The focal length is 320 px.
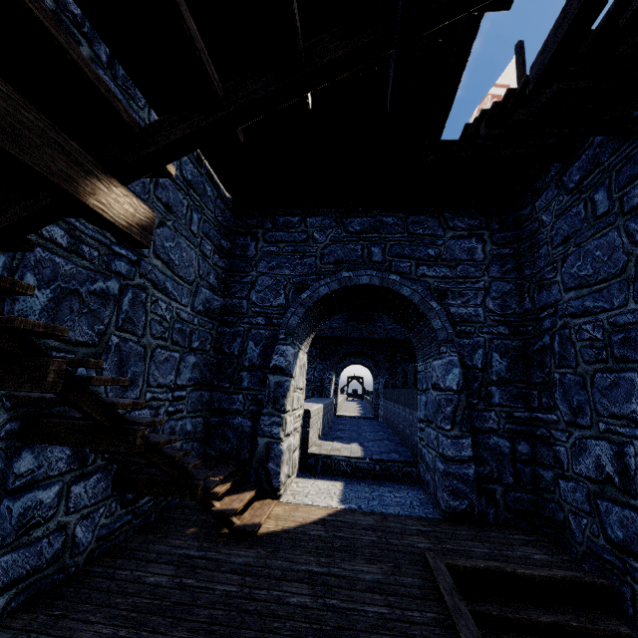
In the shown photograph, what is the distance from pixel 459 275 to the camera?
20.6 ft

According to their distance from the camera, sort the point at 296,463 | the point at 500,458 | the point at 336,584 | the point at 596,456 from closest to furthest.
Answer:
1. the point at 336,584
2. the point at 596,456
3. the point at 500,458
4. the point at 296,463

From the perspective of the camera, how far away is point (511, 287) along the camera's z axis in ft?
19.9

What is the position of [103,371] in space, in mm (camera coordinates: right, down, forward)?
(-2458, 596, 3633)

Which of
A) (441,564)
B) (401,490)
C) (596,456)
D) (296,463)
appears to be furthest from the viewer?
(296,463)

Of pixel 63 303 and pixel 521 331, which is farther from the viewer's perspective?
pixel 521 331

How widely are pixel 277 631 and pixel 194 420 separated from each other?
3.69 meters

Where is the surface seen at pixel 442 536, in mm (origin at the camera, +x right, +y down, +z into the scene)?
(1821, 3222, 4719)

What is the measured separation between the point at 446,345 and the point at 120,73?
20.2 feet

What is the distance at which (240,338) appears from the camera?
6.50 metres

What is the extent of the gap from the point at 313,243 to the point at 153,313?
3.53 m

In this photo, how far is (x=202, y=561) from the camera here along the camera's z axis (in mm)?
3689

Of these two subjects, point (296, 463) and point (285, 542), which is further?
point (296, 463)

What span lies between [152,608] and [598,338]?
586 centimetres

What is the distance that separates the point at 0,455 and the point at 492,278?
7.24m

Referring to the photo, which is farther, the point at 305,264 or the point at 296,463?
the point at 296,463

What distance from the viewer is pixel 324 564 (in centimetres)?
379

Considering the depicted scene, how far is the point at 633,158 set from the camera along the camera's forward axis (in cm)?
376

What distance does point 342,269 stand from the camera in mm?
6574

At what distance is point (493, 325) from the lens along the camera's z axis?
6.02m

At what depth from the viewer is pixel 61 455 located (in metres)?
3.15

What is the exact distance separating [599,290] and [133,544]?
681 cm

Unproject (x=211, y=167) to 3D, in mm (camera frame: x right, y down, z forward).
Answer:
(-2021, -2848, 6016)
